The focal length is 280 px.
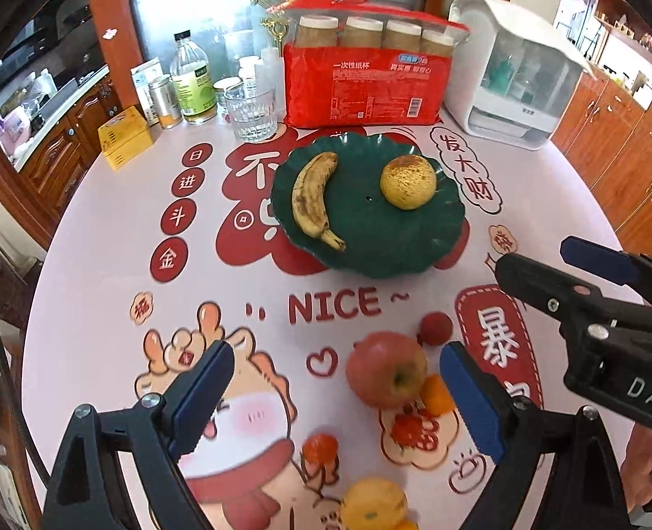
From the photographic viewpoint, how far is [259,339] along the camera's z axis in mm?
246

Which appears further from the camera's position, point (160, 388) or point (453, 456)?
point (160, 388)

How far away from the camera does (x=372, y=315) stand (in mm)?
261

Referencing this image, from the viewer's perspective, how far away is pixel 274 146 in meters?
0.39

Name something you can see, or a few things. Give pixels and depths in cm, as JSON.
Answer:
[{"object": "green plate", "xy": [371, 253], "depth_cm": 28.5}, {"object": "table", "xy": [113, 244], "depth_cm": 29.7}]

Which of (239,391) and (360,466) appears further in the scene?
(239,391)

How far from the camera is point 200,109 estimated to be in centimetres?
40.9

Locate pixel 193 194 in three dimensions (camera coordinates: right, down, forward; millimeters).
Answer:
(-182, -97, 337)

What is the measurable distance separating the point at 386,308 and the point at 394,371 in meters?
0.09

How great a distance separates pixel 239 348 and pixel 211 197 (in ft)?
0.67

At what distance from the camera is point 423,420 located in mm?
209

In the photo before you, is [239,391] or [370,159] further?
[370,159]

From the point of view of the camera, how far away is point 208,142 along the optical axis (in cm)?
40.0

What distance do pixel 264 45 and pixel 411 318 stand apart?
21.43 inches

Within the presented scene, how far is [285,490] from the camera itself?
0.578 ft

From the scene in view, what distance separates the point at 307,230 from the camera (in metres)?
0.27

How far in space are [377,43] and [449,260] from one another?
32.1 centimetres

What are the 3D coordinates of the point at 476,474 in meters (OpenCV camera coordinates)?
(0.145, 0.202, 0.177)
